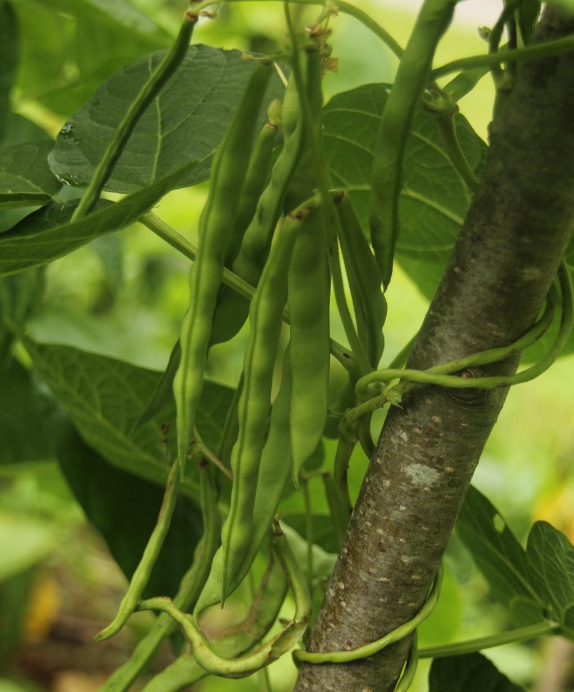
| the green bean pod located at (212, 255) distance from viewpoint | 37 centimetres |
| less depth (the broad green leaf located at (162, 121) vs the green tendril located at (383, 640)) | the green tendril |
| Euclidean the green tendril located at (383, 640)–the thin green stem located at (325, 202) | 15 centimetres |
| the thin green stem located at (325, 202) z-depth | 36 centimetres |
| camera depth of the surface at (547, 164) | 35 centimetres |
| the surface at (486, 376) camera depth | 37 centimetres |
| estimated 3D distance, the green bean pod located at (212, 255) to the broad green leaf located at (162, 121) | 11 centimetres |
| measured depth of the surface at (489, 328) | 37 centimetres |
